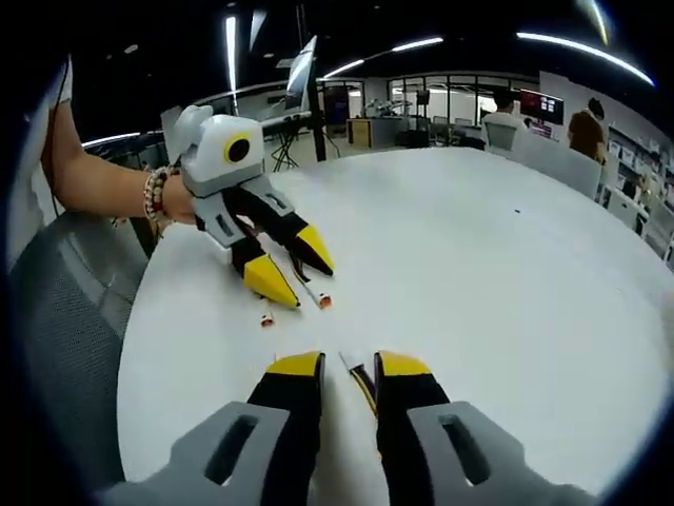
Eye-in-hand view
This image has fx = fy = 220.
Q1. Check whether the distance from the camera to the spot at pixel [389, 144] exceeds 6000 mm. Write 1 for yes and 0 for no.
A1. 0

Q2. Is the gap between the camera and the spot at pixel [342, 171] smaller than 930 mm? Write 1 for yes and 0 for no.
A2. 1

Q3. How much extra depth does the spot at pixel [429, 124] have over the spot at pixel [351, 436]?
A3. 3976 mm

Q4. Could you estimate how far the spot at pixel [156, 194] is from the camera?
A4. 174 mm

